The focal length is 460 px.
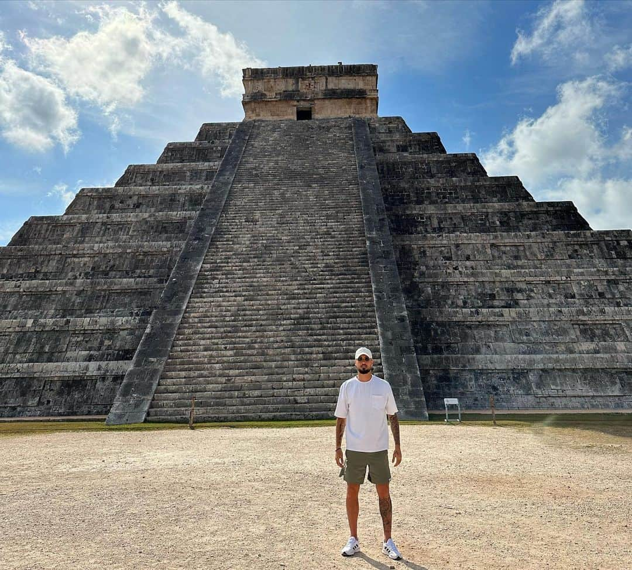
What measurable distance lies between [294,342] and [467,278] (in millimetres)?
5998

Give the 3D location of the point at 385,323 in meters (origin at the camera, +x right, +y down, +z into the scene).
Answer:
(1.84, 1.01, 12.15)

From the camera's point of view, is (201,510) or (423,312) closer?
(201,510)

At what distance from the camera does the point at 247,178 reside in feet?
61.8

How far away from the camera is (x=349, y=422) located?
378 cm

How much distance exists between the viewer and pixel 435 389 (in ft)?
38.5

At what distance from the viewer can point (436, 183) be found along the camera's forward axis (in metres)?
18.2

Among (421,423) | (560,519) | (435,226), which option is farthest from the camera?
(435,226)

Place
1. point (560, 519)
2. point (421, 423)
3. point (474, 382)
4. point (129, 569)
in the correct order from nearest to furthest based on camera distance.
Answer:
1. point (129, 569)
2. point (560, 519)
3. point (421, 423)
4. point (474, 382)

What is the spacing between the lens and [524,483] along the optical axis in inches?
216

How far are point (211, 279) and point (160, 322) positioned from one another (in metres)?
2.18

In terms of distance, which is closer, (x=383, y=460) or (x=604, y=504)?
(x=383, y=460)

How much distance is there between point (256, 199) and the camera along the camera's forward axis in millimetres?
17516

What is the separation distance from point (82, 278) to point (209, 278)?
14.8 feet

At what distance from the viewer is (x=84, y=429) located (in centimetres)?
952

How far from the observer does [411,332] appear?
511 inches

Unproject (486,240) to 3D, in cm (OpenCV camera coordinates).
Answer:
(562, -147, 1520)

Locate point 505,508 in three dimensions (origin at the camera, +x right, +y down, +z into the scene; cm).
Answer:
(192, 226, 468)

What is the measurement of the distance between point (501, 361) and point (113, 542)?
413 inches

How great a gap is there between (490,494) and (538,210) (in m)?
13.9

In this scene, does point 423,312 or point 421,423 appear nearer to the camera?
point 421,423

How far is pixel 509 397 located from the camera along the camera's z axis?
11500 millimetres

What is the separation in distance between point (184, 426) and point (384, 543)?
22.1 feet
